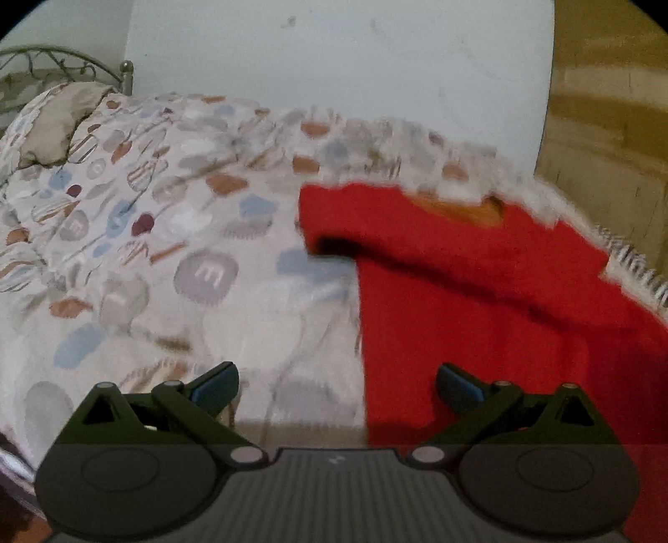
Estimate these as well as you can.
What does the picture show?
A bed with a patterned cover and a red garment draped over it, seen from behind a black two-fingered gripper.
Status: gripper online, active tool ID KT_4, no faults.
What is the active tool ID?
The active tool ID is KT_4.
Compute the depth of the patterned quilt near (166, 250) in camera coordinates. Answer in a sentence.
It's 284 millimeters away.
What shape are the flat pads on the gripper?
Rounded, roughly circular
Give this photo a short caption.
Red garment on a patterned bed
